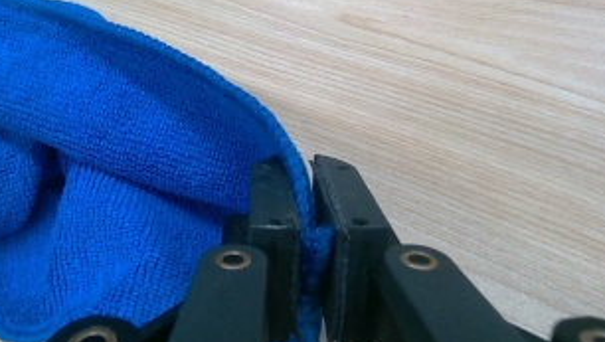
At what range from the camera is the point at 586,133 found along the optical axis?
160 millimetres

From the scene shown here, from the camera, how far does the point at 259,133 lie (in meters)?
0.113

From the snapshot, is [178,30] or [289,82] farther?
[178,30]

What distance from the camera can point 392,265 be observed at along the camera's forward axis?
0.070 metres

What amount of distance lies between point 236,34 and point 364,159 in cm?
9.6

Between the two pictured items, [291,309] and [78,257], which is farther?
[78,257]

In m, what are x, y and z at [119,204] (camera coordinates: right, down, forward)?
(-0.058, 0.011, 0.131)

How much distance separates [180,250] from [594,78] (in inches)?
6.51

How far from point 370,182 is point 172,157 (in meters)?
0.071

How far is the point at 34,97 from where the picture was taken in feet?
0.441

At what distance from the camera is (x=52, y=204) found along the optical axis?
0.156m

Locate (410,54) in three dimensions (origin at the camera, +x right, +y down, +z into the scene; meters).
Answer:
(0.046, -0.051, 0.190)

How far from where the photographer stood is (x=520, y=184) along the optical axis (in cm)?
15.1

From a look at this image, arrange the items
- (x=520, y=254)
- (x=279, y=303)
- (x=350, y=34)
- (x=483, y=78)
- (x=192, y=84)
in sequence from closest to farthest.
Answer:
(x=279, y=303) < (x=192, y=84) < (x=520, y=254) < (x=483, y=78) < (x=350, y=34)

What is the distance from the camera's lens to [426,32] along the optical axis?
197 mm

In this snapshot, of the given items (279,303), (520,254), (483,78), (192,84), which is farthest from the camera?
(483,78)

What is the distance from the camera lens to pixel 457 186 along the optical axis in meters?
0.153

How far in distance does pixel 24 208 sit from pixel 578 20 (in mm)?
235

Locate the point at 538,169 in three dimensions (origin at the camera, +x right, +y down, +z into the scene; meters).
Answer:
(0.080, -0.001, 0.154)

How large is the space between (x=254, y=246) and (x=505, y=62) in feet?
0.496

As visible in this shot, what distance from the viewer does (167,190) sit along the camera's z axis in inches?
5.39
